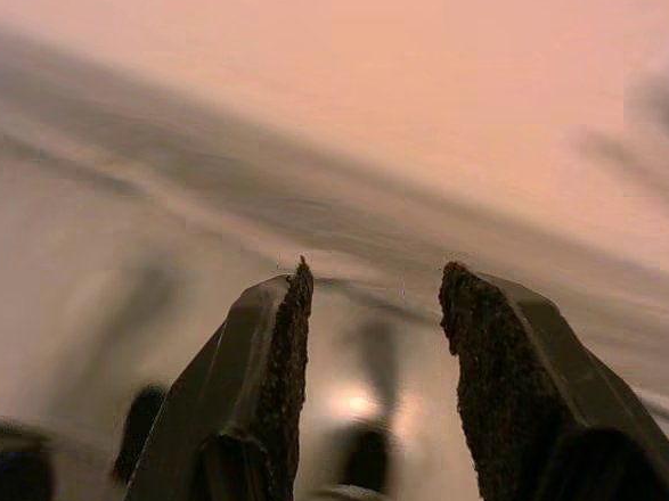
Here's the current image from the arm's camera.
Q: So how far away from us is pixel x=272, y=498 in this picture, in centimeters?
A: approximately 7 cm
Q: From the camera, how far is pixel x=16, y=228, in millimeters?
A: approximately 856 mm
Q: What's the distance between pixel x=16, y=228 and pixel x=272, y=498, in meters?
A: approximately 0.98 m
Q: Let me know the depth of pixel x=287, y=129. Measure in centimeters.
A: approximately 23 cm
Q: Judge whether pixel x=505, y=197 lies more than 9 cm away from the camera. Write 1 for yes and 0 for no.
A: 1
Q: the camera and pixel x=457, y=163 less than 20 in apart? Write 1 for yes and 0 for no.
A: 1
